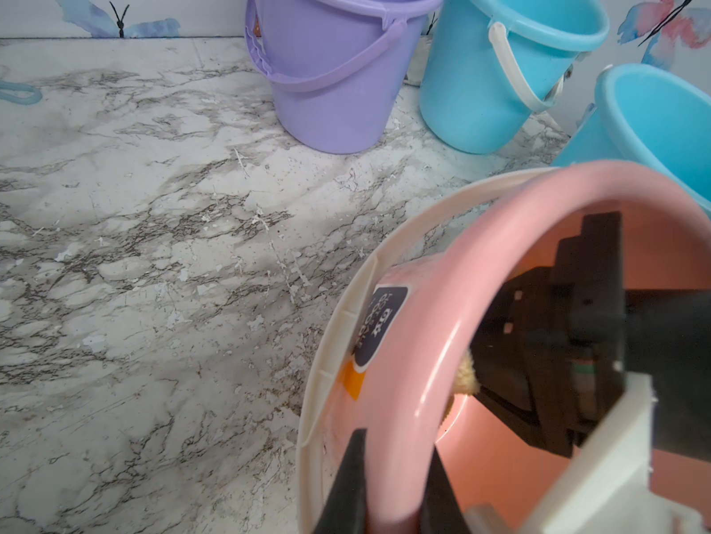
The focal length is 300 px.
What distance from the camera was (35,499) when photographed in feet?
0.742

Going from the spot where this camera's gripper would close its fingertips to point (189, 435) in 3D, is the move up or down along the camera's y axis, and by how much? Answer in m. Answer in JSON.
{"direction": "down", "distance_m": 0.076}

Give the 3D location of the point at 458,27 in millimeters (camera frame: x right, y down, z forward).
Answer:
(123, -263, 346)

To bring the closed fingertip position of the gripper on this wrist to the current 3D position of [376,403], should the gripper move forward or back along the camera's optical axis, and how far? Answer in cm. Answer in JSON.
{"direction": "back", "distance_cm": 2.5}

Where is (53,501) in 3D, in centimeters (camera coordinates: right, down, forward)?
(-20.9, 15.3, 22.7)

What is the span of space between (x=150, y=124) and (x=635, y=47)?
75.1cm

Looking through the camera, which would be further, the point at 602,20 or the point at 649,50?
the point at 649,50

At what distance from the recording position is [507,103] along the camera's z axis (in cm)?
37.8

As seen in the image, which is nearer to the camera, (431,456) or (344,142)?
(431,456)

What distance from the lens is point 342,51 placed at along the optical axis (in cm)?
29.1

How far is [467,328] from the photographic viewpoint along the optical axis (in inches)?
2.59

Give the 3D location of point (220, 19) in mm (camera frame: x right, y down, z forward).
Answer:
(-211, -366, 504)

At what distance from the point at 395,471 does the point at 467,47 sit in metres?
0.425

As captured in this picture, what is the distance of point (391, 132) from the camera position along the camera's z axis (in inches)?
18.08

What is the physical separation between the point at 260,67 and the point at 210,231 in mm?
176

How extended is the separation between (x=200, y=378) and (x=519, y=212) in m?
0.284

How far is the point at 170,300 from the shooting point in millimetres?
299

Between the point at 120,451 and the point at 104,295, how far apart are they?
0.127m

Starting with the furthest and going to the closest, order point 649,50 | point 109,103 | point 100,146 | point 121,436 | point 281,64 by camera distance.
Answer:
point 649,50 > point 109,103 > point 100,146 > point 281,64 > point 121,436

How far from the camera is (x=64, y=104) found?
1.243 ft

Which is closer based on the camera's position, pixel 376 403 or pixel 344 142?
pixel 376 403

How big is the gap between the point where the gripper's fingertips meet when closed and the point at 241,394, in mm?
215

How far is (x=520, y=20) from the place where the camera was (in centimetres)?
29.7

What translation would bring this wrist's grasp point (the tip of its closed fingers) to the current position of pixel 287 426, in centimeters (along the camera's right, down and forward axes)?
(-6.7, 7.8, 17.2)

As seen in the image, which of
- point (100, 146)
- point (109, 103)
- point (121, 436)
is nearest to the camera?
point (121, 436)

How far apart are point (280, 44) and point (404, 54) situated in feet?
0.414

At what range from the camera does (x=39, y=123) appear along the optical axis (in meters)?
0.362
